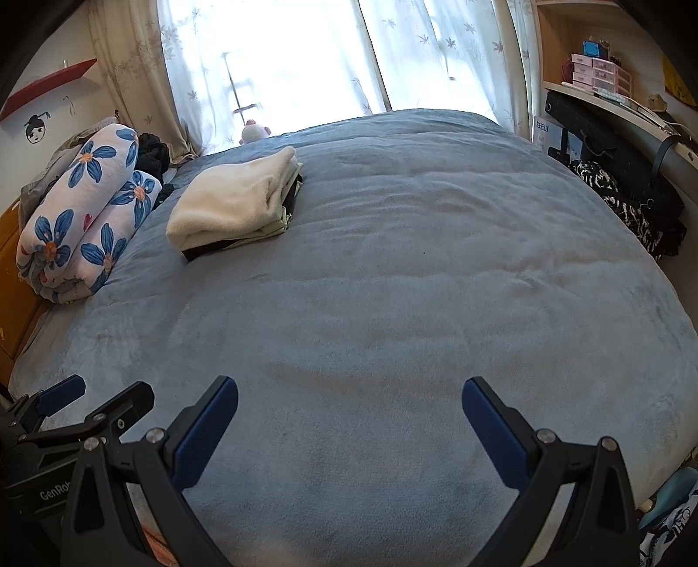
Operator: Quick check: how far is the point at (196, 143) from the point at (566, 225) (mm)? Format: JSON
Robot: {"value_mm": 1664}
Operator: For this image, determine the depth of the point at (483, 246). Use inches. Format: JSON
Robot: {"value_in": 15.1}
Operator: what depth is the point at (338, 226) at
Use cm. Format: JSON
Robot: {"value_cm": 47.4}
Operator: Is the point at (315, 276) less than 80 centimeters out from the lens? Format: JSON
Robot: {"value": true}
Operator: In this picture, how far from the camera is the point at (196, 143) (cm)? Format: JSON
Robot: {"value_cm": 112.7}
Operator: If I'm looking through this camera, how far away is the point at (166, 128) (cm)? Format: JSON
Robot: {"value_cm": 98.4}
